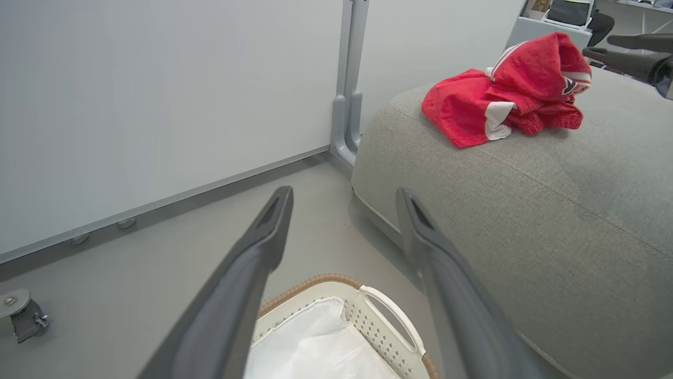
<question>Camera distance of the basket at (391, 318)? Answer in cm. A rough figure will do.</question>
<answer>38</answer>
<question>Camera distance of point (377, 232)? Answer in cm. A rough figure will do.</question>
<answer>69</answer>
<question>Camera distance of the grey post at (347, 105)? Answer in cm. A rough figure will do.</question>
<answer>80</answer>
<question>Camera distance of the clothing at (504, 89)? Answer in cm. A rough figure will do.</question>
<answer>37</answer>
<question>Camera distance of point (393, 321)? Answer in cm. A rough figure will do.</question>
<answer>39</answer>
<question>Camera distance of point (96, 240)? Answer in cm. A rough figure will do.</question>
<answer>58</answer>
